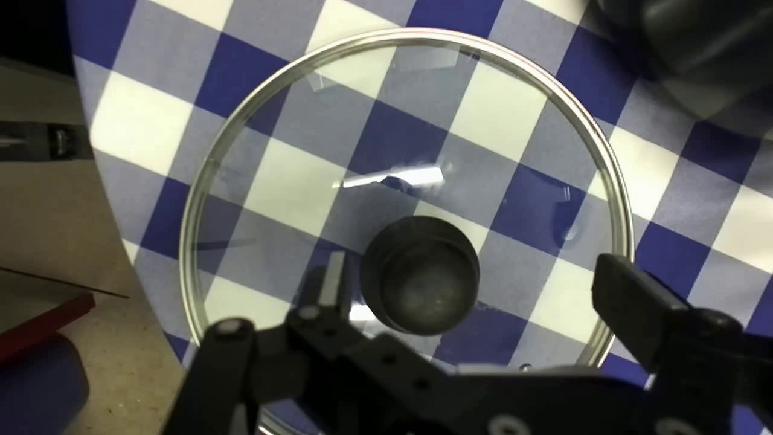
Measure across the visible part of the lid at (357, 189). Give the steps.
Real size ≈ 24.0 cm
Edge pixels: (200, 170), (630, 222)
Apparent size = √((630 − 200)² + (222 − 170)²) = 433 px
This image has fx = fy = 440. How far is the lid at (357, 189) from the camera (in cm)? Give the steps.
Distance = focal length × real size / apparent size = 440 × 24.0 / 433 = 24.4 cm
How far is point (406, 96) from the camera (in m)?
0.241
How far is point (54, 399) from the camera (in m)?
0.883
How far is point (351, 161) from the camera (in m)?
0.244
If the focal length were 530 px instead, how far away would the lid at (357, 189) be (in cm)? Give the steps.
Distance = focal length × real size / apparent size = 530 × 24.0 / 433 = 29.4 cm
